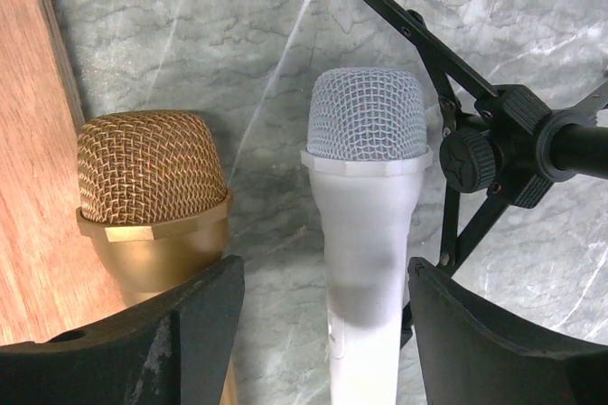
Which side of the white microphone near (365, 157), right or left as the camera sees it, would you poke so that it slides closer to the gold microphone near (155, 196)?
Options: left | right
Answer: right
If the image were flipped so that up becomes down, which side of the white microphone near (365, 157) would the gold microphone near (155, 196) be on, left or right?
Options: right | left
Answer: left
